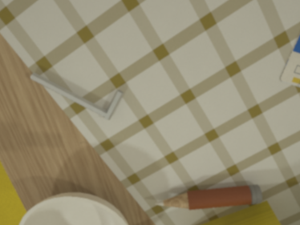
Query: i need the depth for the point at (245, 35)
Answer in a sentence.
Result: In this image, the depth of the point at (245, 35) is roughly 19.4 cm.
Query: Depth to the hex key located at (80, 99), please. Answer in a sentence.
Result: Along the camera's viewing axis, the hex key located at (80, 99) is 20.8 cm out.
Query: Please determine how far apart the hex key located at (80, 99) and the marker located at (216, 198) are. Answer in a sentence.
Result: distance from the hex key located at (80, 99) to the marker located at (216, 198) is roughly 13.1 cm
